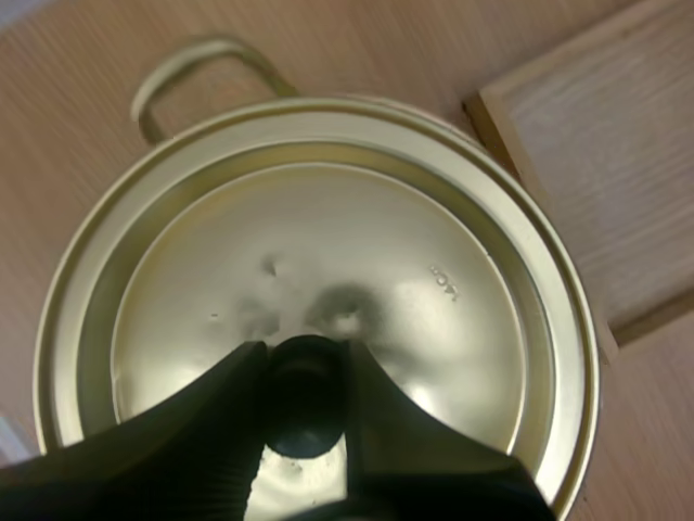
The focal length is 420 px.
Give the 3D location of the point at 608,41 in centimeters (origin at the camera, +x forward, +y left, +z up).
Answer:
(21.9, -13.3, 11.4)

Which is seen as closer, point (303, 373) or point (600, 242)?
point (303, 373)

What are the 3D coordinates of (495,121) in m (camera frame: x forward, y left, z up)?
(0.207, -0.069, 0.068)

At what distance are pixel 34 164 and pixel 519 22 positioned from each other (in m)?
0.274

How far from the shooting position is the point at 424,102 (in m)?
0.229

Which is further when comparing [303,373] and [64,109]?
[64,109]

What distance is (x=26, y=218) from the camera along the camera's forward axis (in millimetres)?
228

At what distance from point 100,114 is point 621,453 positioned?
1.166ft

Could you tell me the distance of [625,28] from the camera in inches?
8.17

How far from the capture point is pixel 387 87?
0.747ft

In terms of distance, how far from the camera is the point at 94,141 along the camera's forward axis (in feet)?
0.739

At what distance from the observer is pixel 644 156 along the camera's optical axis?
227 mm

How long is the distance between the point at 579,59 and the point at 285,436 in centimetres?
23.1

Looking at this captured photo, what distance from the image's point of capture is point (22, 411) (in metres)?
0.239

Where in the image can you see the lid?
[324,261]

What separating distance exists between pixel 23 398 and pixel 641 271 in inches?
14.09

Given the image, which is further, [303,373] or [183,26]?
[183,26]

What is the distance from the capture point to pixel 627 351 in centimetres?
22.3

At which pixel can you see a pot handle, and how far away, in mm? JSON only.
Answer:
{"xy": [195, 65], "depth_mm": 223}
